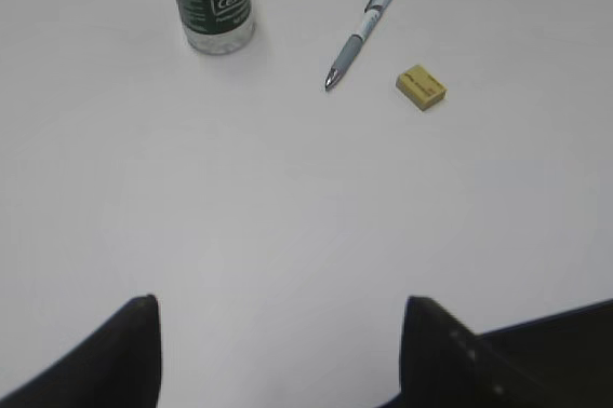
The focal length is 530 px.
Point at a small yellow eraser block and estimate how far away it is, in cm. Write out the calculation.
Position in the image: (416, 82)
Edges: (405, 72), (436, 102)
Size in the image = sqrt((436 - 405)**2 + (102 - 72)**2) = 43 px
Actual size ~ 3.3 cm
Depth = focal length * actual size / size in the image = 530 * 3.3 / 43 = 40.7 cm
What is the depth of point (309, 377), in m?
0.315
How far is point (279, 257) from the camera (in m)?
0.352
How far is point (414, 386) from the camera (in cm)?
10.9
